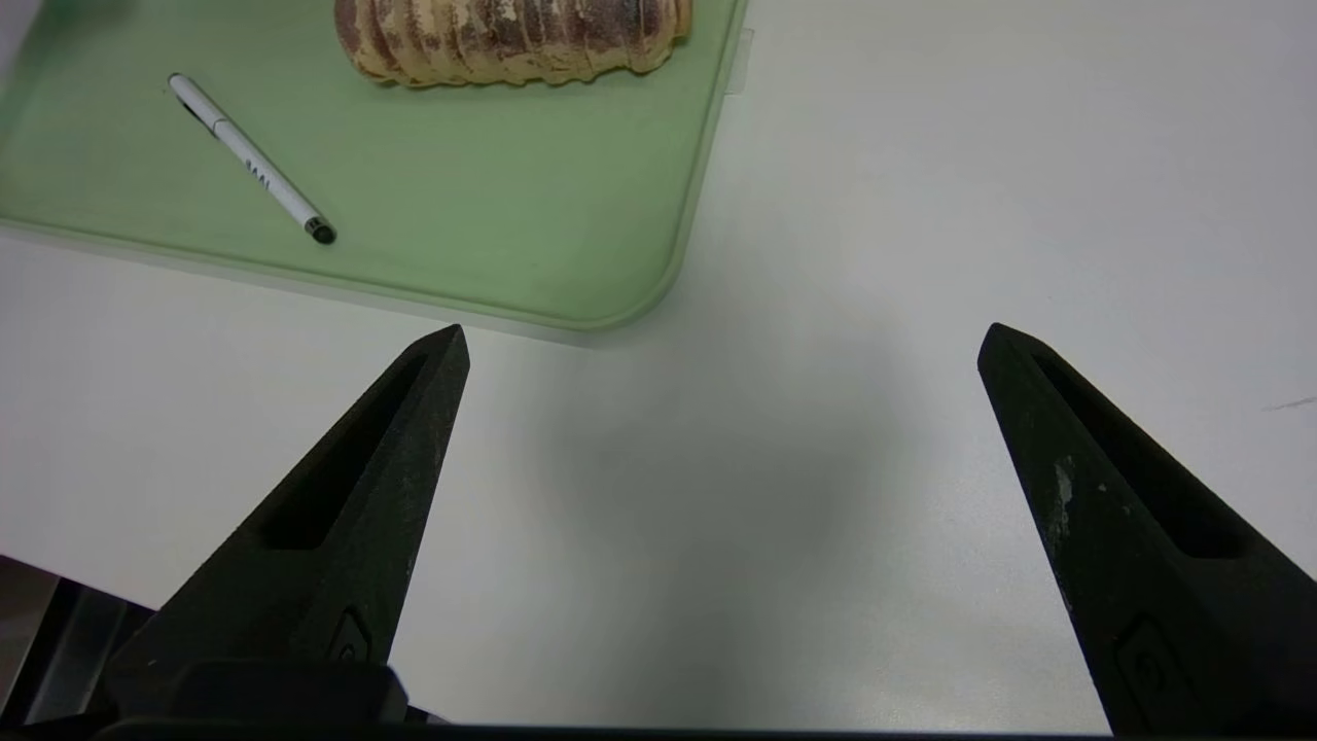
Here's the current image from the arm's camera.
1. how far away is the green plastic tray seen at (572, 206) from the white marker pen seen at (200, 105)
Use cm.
20.3 cm
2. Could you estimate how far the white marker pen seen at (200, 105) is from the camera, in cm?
31.7 cm
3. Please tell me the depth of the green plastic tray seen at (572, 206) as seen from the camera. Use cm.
26.4 cm
